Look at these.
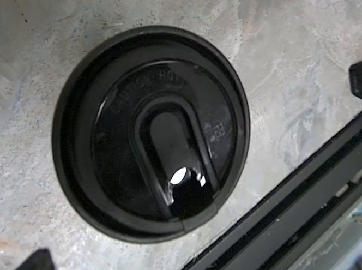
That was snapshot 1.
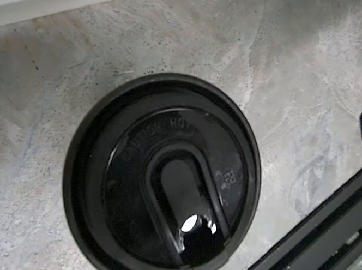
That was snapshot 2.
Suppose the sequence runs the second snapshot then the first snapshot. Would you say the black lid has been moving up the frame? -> yes
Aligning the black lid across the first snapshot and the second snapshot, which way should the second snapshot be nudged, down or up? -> up
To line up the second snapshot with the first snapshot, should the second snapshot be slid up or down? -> up
